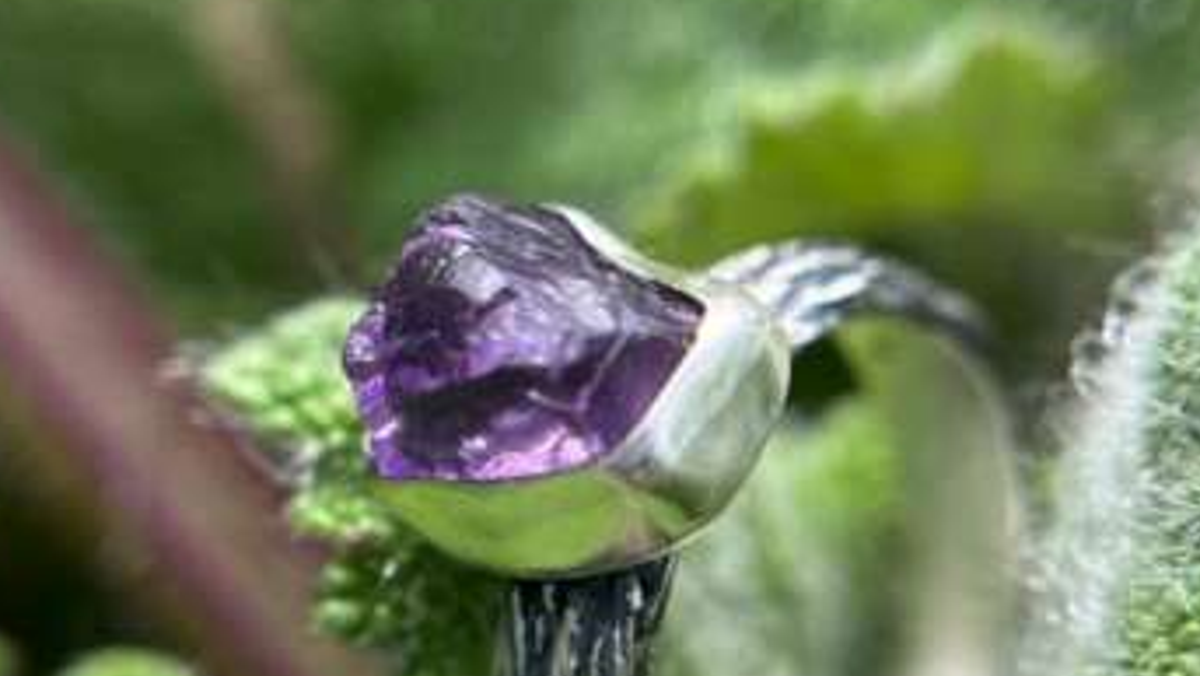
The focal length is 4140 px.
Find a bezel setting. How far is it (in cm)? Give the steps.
Location: (638, 464)
Edges: (470, 565), (781, 330)
Span in pixels = √((781 - 470)² + (565 - 330)²) = 390 px
Physical span ≈ 1.1 cm
Depth = focal length · physical span / span in pixels = 4140 · 1.1 / 390 = 11.7 cm
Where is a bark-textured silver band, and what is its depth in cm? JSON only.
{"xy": [610, 674], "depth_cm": 12.1}
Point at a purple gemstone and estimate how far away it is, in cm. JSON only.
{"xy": [509, 348], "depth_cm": 11.2}
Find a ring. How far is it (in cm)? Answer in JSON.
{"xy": [596, 527], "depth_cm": 11.6}
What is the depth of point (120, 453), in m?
0.163
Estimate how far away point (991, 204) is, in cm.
15.6
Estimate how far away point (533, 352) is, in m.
0.112
